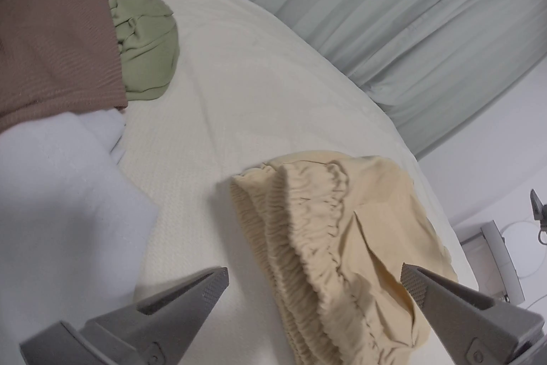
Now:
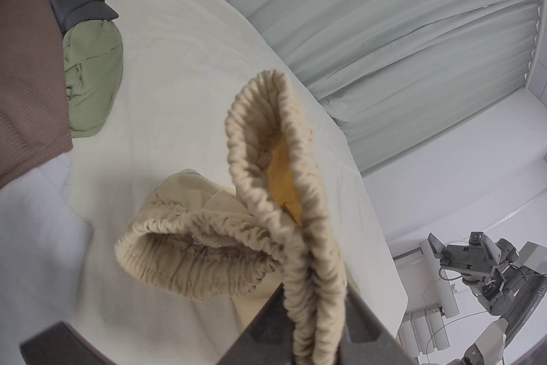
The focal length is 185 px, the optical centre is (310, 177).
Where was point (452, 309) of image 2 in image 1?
[518, 296]
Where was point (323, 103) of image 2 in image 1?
[365, 89]
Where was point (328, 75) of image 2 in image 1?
[366, 60]
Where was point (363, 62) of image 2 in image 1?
[398, 40]
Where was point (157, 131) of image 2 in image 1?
[231, 99]
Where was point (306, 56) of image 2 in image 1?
[340, 43]
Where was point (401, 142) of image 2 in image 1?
[449, 119]
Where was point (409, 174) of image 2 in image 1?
[462, 153]
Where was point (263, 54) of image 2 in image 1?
[300, 45]
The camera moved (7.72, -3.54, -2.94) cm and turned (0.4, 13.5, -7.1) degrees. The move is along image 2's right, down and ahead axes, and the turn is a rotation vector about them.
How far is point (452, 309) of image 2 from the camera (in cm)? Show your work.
In image 1: (518, 296)
Lens distortion: too large to triangulate
Depth by eye: about 152.5 cm
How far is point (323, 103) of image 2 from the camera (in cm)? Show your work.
In image 1: (365, 89)
Lens distortion: too large to triangulate
Depth by eye: about 136.9 cm
